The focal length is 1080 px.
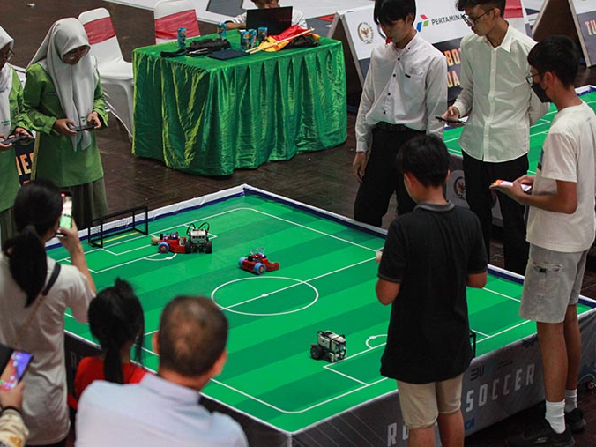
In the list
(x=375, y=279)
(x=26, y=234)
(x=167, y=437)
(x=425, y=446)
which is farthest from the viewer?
(x=375, y=279)

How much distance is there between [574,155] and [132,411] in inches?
106

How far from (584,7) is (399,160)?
9.09m

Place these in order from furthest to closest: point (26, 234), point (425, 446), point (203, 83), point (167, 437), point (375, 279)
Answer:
point (203, 83) > point (375, 279) > point (425, 446) > point (26, 234) > point (167, 437)

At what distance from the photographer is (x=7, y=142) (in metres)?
5.73

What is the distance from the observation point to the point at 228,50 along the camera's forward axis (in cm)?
910

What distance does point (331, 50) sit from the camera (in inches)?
377

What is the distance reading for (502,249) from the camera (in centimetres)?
754

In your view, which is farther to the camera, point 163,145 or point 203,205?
point 163,145

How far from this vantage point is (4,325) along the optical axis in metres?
3.84

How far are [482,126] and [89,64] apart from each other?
2340 millimetres

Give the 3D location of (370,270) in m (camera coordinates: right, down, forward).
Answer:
(0.43, 0.27, 6.33)

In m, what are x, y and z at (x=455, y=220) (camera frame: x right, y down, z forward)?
(0.61, -0.01, 4.20)

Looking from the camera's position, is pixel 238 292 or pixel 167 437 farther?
pixel 238 292

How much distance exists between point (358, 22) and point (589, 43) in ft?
10.8

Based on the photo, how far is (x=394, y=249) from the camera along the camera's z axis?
411 centimetres

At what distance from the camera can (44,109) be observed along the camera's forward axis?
247 inches

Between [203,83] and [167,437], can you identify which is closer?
[167,437]

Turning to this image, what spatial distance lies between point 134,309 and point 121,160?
5990 mm

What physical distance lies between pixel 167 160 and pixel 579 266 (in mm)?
4870

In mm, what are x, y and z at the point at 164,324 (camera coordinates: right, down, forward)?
(-353, 266, 2840)

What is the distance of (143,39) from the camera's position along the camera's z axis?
45.4 ft

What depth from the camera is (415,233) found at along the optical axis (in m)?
4.12
